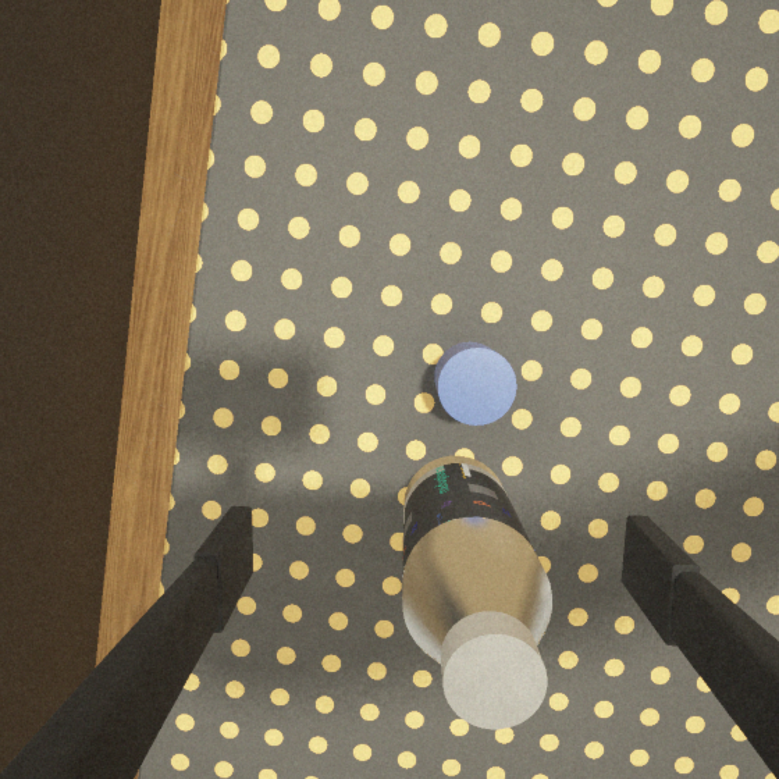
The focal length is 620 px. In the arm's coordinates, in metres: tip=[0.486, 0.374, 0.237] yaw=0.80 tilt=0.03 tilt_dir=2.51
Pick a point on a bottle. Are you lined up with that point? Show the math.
Bottle: pixel (475, 591)
Going straight down, the gripper lands at: (422, 423)
Error right in the picture ≈ 0.014 m
Error up in the picture ≈ -0.028 m
Picture right, in the arm's axes = (cos(yaw), sin(yaw)) = (cos(0.80), sin(0.80)) = (0.697, 0.717)
Picture up, in the arm's axes = (-sin(yaw), cos(yaw)) = (-0.717, 0.697)
Move = error right · picture right + error up · picture up = 0.014 · (0.697, 0.717) + (-0.028) · (-0.717, 0.697) = (0.030, -0.009) m
New position = tip + move = (0.486, 0.374) + (0.030, -0.009) = (0.516, 0.365) m
Length of the move = √(0.030² + (-0.009)²) = 0.031 m
Lined up (within 0.02 m)? 0.031 ≥ 0.02, so no
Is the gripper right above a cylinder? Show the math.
Cylinder: pixel (475, 383)
Going straight down, the gripper lands at: (422, 423)
Error right in the picture ≈ 0.022 m
Error up in the picture ≈ 0.027 m
Picture right, in the arm's axes = (cos(yaw), sin(yaw)) = (cos(0.80), sin(0.80)) = (0.697, 0.717)
Picture up, in the arm's axes = (-sin(yaw), cos(yaw)) = (-0.717, 0.697)
Move = error right · picture right + error up · picture up = 0.022 · (0.697, 0.717) + 0.027 · (-0.717, 0.697) = (-0.004, 0.035) m
New position = tip + move = (0.486, 0.374) + (-0.004, 0.035) = (0.482, 0.409) m
Length of the move = √((-0.004)² + 0.035²) = 0.035 m
Lined up (within 0.02 m)? 0.035 ≥ 0.02, so no
